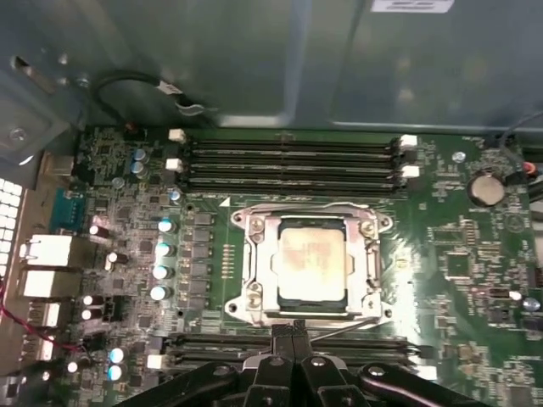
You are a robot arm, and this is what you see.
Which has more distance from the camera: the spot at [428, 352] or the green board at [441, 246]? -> green board at [441, 246]
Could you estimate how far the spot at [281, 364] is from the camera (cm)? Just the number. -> 10.6
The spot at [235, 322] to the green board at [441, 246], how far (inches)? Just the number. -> 5.4
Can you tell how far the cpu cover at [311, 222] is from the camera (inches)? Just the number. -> 8.4
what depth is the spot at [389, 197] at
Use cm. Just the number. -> 21.8
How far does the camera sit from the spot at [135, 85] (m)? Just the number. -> 0.186
